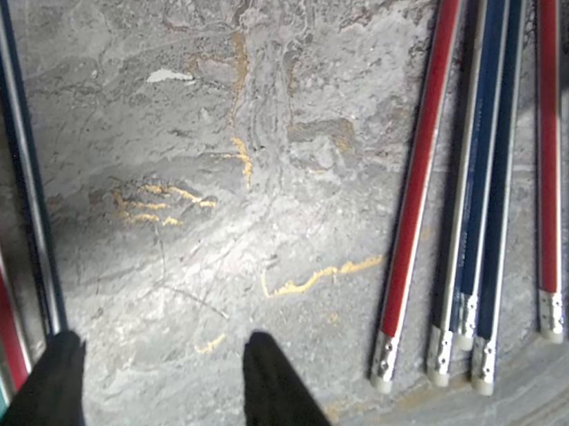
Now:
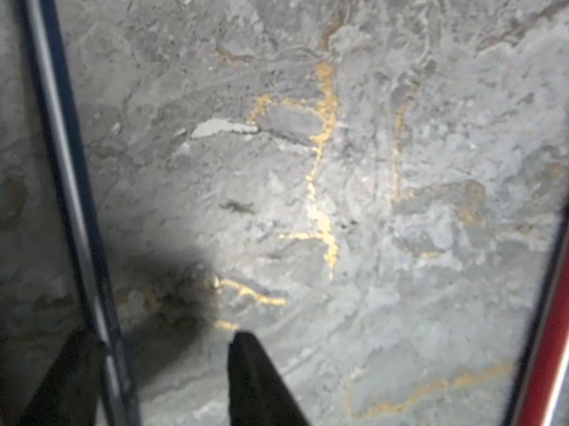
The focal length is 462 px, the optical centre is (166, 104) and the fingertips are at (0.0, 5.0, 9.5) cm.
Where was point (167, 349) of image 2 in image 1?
[130, 238]
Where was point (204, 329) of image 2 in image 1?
[157, 223]
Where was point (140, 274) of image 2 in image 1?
[111, 180]
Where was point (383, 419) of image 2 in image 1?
[291, 297]
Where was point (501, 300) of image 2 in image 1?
[370, 207]
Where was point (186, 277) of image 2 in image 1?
[144, 184]
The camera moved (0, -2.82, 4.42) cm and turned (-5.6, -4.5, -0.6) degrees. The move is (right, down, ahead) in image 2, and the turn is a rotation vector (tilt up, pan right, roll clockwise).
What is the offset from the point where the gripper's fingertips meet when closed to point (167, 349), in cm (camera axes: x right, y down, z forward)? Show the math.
Same point in image 1: (130, 238)
Lens distortion: small
With the camera's turn undone = (130, 238) rotated by (5.6, 4.5, 0.6) degrees = (166, 190)
Parallax in y = 190 − 349 = -159 px
Pixels from centre = 190 − 104 = 86 px
Depth = (focal length × move down − pixels from centre × move ahead) ÷ parallax = (462 × (-2.82) − 86 × 4.42) ÷ (-159) = (-1302.84 − 380.12) ÷ (-159) = -1682.96 ÷ (-159) = 10.6 cm
Right of the camera ≈ 0.0 cm
Down from the camera ≈ 5.3 cm
Offset = (right, down, depth) − fingertips = (0.0, 5.3, 10.6) − (0.0, 5.0, 9.5) = (0.0, 0.3, 1.1) cm
Is that point where the fingertips would close? maybe
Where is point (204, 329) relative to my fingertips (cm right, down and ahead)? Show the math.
Same point in image 1: (157, 223)
Lens distortion: small
With the camera's turn undone = (157, 223) rotated by (5.6, 4.5, 0.6) degrees = (192, 176)
Parallax in y = 176 − 329 = -153 px
Pixels from centre = 176 − 104 = 72 px
Depth = (focal length × move down − pixels from centre × move ahead) ÷ parallax = (462 × (-2.82) − 72 × 4.42) ÷ (-153) = (-1302.84 − 318.24) ÷ (-153) = -1621.08 ÷ (-153) = 10.6 cm
Right of the camera ≈ 0.9 cm
Down from the camera ≈ 4.9 cm
Offset = (right, down, depth) − fingertips = (0.9, 4.9, 10.6) − (0.0, 5.0, 9.5) = (0.9, -0.1, 1.1) cm
Is that point where the fingertips would close? maybe
